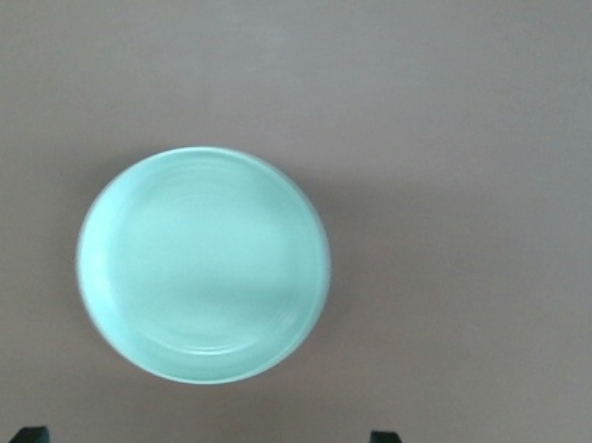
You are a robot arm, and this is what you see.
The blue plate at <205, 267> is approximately 20cm in width.
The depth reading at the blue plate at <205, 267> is 46cm.
